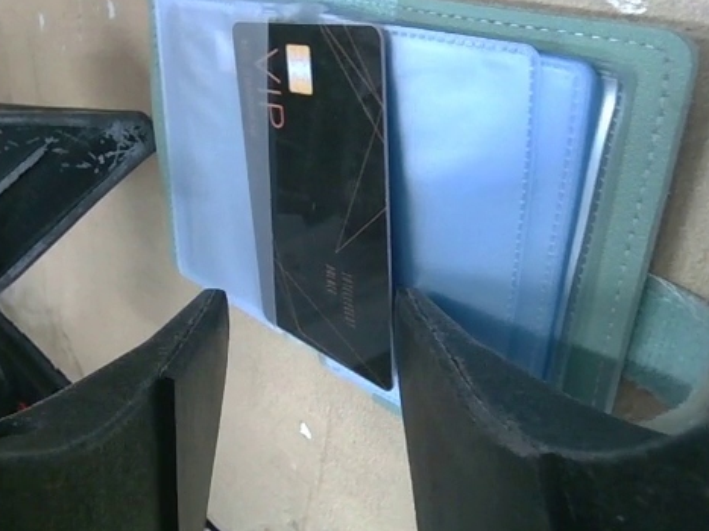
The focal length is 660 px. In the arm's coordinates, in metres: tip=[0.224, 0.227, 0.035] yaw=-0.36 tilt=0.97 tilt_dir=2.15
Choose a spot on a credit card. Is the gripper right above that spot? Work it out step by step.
Credit card: at (322, 201)
Going straight down, the gripper lands at: (350, 284)
Error right in the picture ≈ -0.008 m
Error up in the picture ≈ 0.019 m
Picture right, in the arm's axes = (cos(yaw), sin(yaw)) = (cos(-0.36), sin(-0.36)) = (0.936, -0.352)
Picture up, in the arm's axes = (-sin(yaw), cos(yaw)) = (0.352, 0.936)
Move = error right * picture right + error up * picture up = -0.008 * (0.936, -0.352) + 0.019 * (0.352, 0.936) = (-0.001, 0.021) m
New position = tip + move = (0.224, 0.227) + (-0.001, 0.021) = (0.223, 0.248) m
Distance to move = sqrt((-0.001)^2 + 0.021^2) = 0.021 m
Lined up (within 0.02 m)? 0.021 >= 0.02, so no
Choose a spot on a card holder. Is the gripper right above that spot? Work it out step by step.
Card holder: at (466, 163)
Going straight down, the gripper lands at: (350, 284)
Error right in the picture ≈ 0.028 m
Error up in the picture ≈ 0.036 m
Picture right, in the arm's axes = (cos(yaw), sin(yaw)) = (cos(-0.36), sin(-0.36)) = (0.936, -0.352)
Picture up, in the arm's axes = (-sin(yaw), cos(yaw)) = (0.352, 0.936)
Move = error right * picture right + error up * picture up = 0.028 * (0.936, -0.352) + 0.036 * (0.352, 0.936) = (0.039, 0.024) m
New position = tip + move = (0.224, 0.227) + (0.039, 0.024) = (0.263, 0.251) m
Distance to move = sqrt(0.039^2 + 0.024^2) = 0.046 m
Lined up (within 0.02 m)? 0.046 >= 0.02, so no
